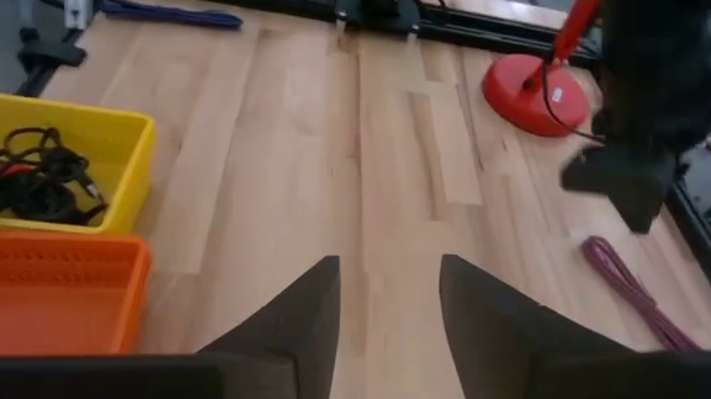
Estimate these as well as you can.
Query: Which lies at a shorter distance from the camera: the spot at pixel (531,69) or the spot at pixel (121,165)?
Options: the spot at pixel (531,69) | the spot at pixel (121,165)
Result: the spot at pixel (121,165)
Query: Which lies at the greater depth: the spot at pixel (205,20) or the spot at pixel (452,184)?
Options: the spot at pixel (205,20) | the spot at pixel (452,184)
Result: the spot at pixel (205,20)
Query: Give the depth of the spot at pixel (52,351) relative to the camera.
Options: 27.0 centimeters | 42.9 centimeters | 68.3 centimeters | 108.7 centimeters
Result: 27.0 centimeters
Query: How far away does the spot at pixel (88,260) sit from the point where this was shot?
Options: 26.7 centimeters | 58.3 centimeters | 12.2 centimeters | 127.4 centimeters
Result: 26.7 centimeters
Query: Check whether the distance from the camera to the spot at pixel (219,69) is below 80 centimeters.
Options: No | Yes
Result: Yes
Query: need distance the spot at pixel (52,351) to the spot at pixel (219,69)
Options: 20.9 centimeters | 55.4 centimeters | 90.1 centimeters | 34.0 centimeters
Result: 34.0 centimeters
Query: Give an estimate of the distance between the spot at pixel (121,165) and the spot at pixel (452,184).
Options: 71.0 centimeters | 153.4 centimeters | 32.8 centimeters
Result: 32.8 centimeters
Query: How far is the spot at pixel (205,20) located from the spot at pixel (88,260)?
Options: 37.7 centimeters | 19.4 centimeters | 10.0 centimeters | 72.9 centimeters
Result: 37.7 centimeters
